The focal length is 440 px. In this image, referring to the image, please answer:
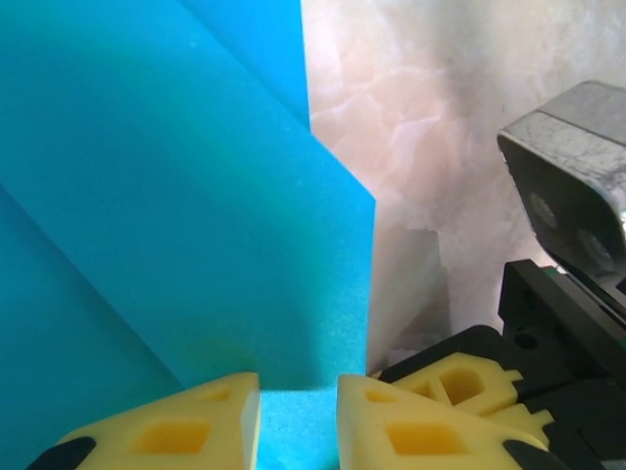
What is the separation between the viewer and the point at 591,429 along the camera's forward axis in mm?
88

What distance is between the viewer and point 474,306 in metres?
0.175

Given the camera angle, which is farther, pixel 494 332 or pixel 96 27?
pixel 494 332

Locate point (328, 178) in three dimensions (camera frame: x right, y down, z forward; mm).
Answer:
(3, -11, 85)

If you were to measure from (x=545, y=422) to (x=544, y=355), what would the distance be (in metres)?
0.021

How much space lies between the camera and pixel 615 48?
0.203 m

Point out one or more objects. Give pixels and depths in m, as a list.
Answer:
- paper (136, 185): 0.067 m

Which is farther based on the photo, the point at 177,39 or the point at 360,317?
the point at 360,317

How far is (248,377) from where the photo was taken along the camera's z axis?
0.281 feet

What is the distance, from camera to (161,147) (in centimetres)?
6.8

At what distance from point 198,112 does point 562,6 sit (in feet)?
0.503

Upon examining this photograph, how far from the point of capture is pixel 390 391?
0.081 metres

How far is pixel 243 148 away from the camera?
0.074 m

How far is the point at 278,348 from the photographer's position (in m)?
0.088

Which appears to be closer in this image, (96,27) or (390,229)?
(96,27)

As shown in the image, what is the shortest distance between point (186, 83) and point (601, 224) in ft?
0.249

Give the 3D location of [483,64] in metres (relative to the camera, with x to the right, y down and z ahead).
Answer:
(0.052, -0.052, 0.135)

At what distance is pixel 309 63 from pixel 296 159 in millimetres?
25
